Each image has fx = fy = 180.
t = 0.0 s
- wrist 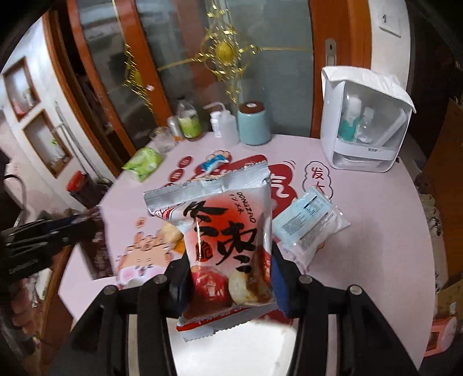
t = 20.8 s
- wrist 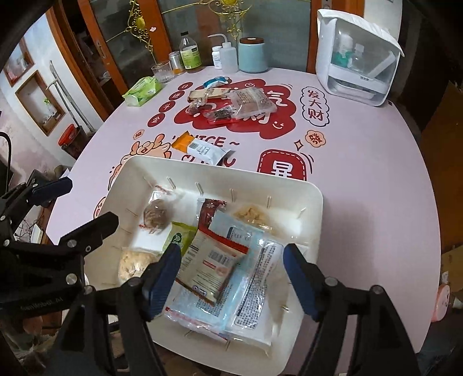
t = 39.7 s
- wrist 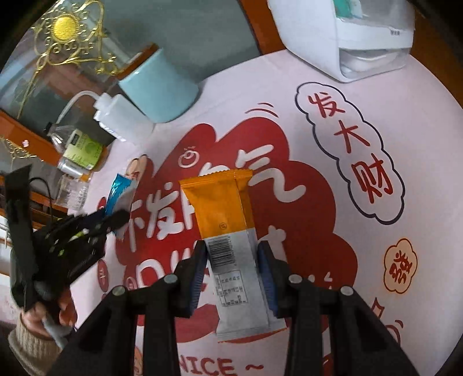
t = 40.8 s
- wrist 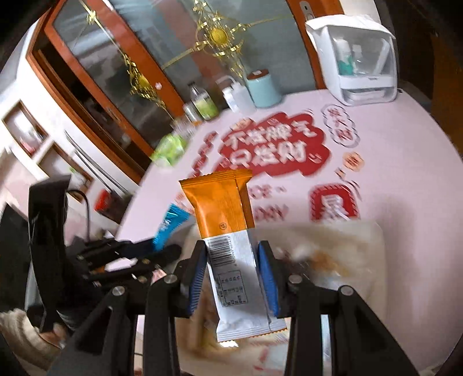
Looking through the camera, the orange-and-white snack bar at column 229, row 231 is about 0.120 meters away.
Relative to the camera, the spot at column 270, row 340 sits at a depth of 0.173 meters.
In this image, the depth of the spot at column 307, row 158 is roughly 0.382 meters.
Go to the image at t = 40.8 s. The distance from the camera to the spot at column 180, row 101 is 0.720 meters.
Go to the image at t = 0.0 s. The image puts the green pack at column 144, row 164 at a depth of 0.590 meters.
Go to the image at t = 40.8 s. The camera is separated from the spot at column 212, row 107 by 0.660 meters.
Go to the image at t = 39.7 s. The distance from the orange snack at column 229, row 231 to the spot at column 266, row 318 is 0.066 meters.
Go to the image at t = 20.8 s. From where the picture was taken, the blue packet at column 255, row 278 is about 0.181 meters away.
